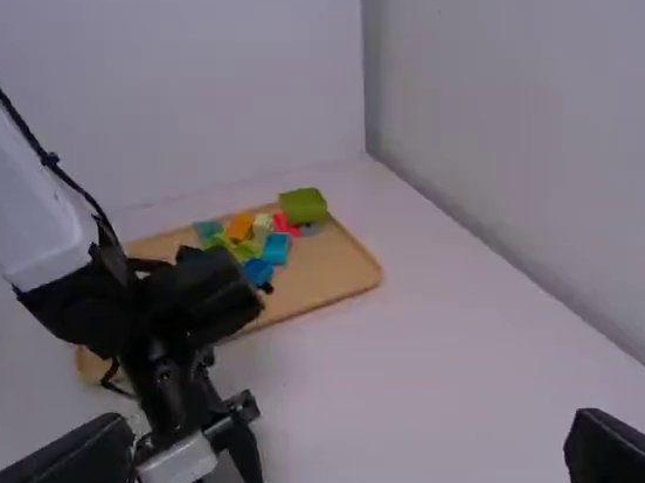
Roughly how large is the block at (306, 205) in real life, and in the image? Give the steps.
Physical size ≈ 6.7 cm
Endpoints: (282, 208), (326, 203)
Size in the image = √((326 − 282)² + (208 − 203)²) = 44 px
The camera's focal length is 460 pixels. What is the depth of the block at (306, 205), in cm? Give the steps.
Depth = focal length × physical size / size in the image = 460 × 6.7 / 44 = 70.0 cm
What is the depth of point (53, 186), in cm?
27.8
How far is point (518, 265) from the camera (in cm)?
65.2
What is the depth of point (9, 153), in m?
0.251
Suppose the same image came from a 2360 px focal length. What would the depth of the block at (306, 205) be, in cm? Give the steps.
Depth = focal length × physical size / size in the image = 2360 × 6.7 / 44 = 359.4 cm
